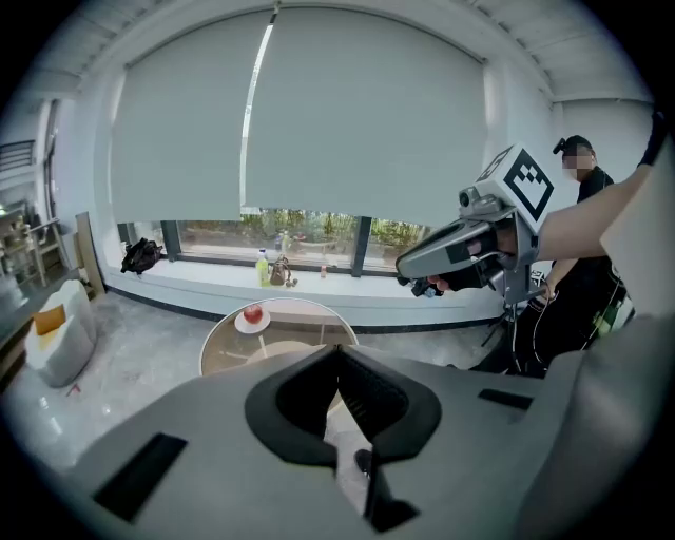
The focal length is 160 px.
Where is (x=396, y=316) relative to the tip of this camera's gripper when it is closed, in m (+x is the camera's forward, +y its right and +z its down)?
(1.117, 0.458, 0.337)

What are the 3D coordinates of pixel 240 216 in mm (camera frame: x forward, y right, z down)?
(1003, -696, -374)

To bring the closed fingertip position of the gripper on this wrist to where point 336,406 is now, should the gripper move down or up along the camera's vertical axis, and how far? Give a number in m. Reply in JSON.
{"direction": "down", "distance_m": 0.360}

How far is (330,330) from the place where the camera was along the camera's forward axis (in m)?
0.737

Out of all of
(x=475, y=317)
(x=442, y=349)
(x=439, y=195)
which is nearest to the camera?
(x=439, y=195)

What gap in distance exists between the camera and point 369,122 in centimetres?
80.6

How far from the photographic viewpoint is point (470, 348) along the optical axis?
1.172 m

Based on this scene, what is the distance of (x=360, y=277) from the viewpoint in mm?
1319

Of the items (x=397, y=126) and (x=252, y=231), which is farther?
(x=252, y=231)

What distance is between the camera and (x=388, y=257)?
4.650 ft

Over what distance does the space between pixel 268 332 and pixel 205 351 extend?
0.902 ft

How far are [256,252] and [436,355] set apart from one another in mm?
1776

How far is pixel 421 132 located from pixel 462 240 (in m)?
1.267

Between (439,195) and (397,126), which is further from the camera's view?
(439,195)

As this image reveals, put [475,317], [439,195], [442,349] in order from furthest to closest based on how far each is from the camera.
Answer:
[475,317]
[442,349]
[439,195]

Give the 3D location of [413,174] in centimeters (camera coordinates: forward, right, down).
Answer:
(95.9, 52.6, -66.3)

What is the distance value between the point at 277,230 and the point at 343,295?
761 millimetres

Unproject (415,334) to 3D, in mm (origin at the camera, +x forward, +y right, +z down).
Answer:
(1322, 700, 605)

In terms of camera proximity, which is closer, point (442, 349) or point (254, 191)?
point (254, 191)

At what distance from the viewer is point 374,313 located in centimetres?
118.9

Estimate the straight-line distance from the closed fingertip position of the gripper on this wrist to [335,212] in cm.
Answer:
103.2

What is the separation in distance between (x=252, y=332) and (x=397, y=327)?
1.141 meters

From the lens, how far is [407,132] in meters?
0.834

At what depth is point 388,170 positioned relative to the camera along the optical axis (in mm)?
943

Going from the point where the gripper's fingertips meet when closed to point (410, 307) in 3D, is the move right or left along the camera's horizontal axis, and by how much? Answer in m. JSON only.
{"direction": "right", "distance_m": 0.569}

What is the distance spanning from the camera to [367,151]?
0.886m

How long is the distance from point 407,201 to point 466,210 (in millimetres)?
1027
